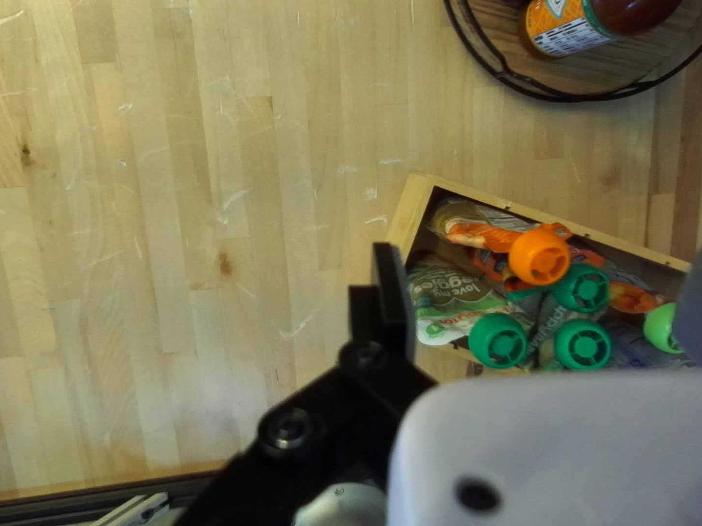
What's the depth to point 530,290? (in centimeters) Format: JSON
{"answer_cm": 34.7}

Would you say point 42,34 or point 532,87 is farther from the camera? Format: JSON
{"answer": "point 532,87"}

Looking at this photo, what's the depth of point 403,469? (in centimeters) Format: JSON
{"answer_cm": 8.1}

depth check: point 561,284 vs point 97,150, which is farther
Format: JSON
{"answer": "point 97,150"}

